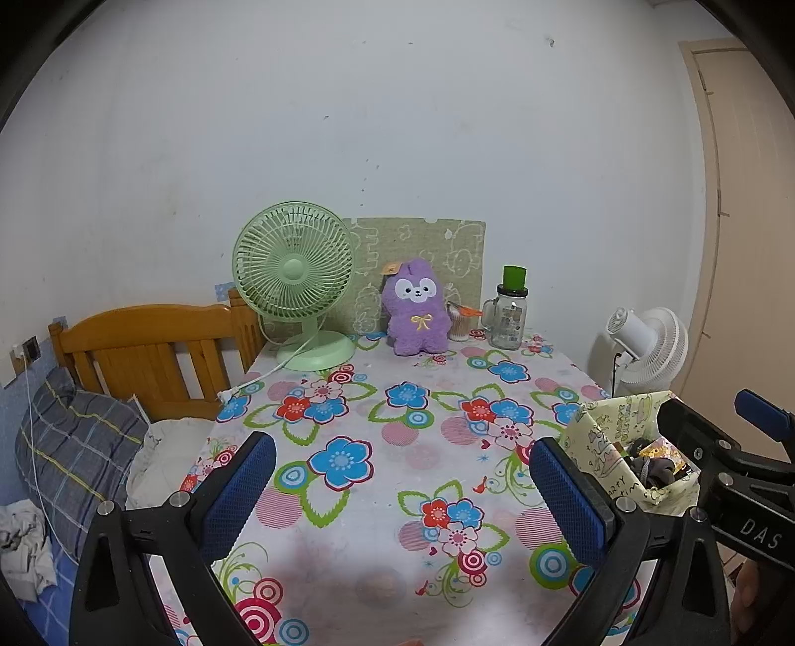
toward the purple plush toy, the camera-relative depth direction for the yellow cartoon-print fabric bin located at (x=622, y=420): farther
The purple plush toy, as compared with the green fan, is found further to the right in the image.
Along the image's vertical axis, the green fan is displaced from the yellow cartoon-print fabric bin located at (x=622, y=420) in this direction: up.
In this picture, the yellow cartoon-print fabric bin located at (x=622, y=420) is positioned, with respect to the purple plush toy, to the right.
